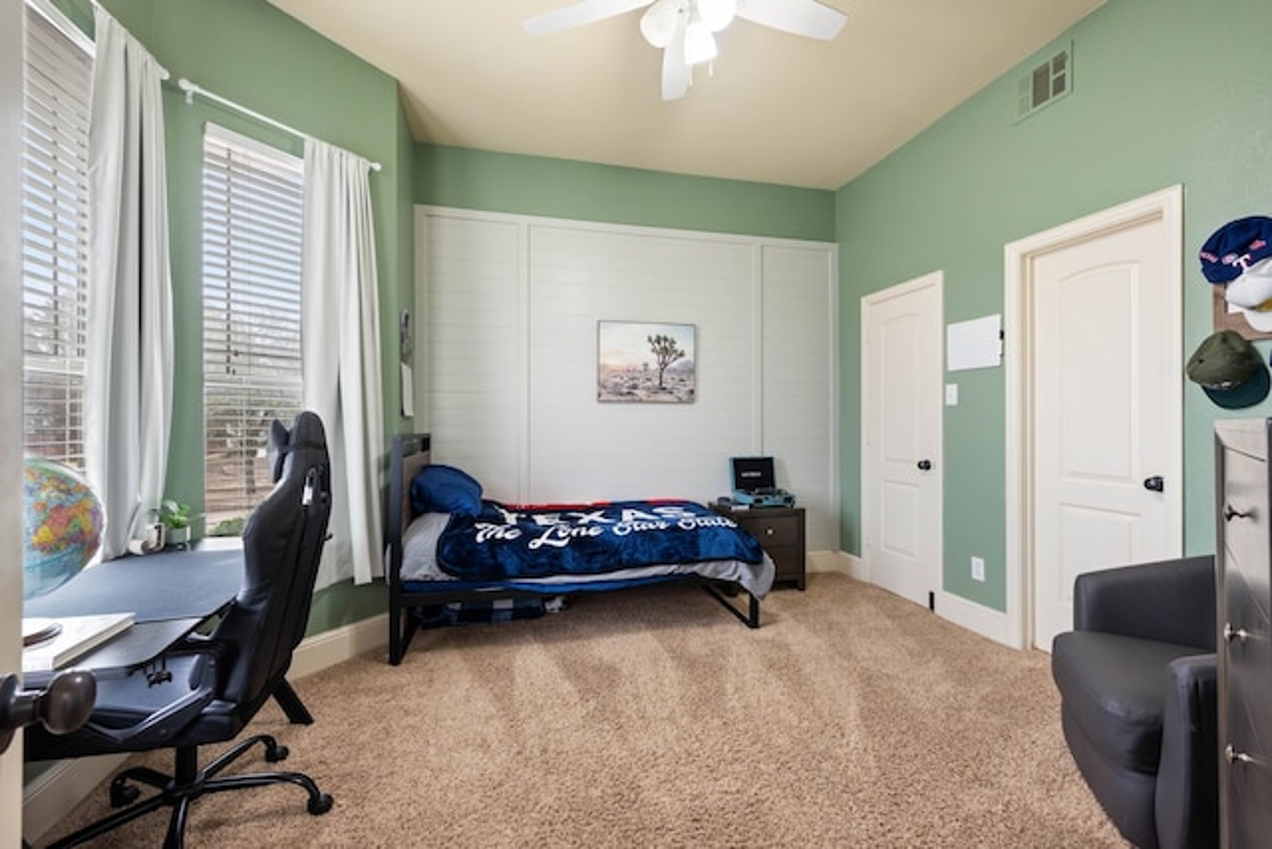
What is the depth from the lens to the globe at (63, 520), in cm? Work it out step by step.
Edges: (42, 458), (42, 596)
Physical span parallel to the image plane ≈ 29.4 cm
Span in the image = 596 - 458 = 138 px
Focal length ≈ 540 px
Distance = focal length × physical span / span in the image = 540 × 29.4 / 138 = 115.0 cm
